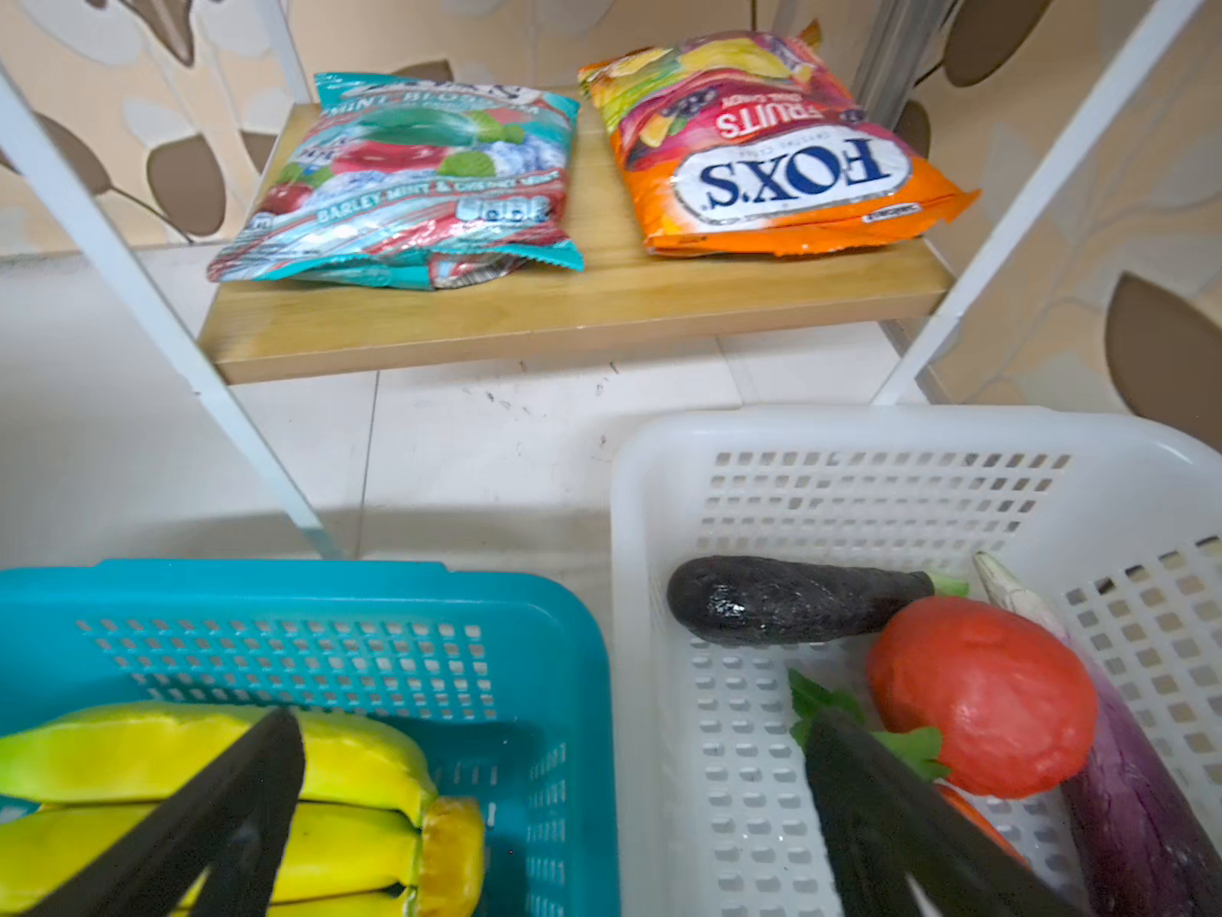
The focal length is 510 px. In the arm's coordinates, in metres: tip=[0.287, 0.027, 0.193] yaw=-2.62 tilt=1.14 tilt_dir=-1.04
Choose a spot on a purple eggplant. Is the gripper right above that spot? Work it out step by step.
Purple eggplant: at (1146, 811)
Where the gripper would land: (554, 800)
Offset right in the image ≈ 0.228 m
Offset up in the image ≈ -0.002 m
Image right, in the arm's axes = (cos(yaw), sin(yaw)) = (cos(-2.62), sin(-2.62)) = (-0.867, -0.498)
Image up, in the arm's axes = (-sin(yaw), cos(yaw)) = (0.498, -0.867)
Move = offset right × image right + offset up × image up = 0.228 × (-0.867, -0.498) + (-0.002) × (0.498, -0.867) = (-0.199, -0.112) m
Goal = tip + move = (0.287, 0.027) + (-0.199, -0.112) = (0.088, -0.085) m
Distance to move = √((-0.199)² + (-0.112)²) = 0.228 m
Lined up (within 0.02 m)? 0.228 ≥ 0.02, so no
